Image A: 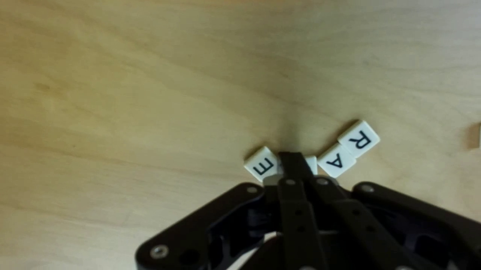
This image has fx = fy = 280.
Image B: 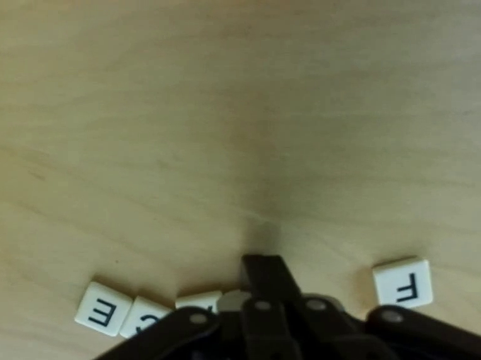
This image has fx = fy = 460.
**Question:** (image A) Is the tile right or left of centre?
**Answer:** right

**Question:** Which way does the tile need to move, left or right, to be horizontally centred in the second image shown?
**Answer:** right

